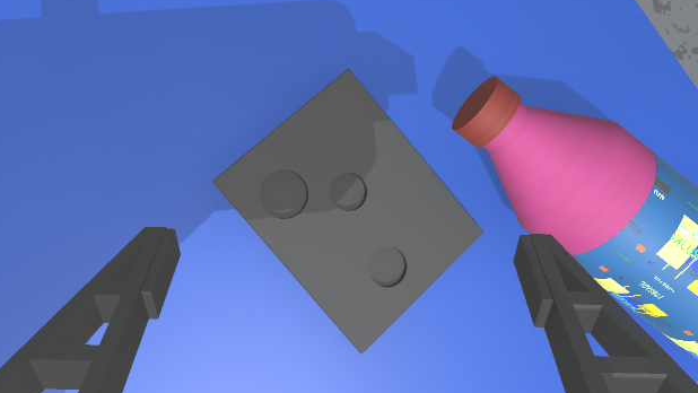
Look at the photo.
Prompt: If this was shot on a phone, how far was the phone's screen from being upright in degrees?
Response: 76 deg

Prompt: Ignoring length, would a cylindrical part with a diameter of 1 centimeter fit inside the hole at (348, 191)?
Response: yes

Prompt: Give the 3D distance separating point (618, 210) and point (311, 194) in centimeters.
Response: 13 centimeters

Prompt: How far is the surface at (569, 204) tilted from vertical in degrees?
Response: 42 deg

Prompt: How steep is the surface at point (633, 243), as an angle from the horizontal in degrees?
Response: 33 deg

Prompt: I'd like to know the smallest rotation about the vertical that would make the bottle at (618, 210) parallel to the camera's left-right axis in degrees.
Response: 35 deg

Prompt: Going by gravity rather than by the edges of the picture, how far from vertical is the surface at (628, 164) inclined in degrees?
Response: 77 deg

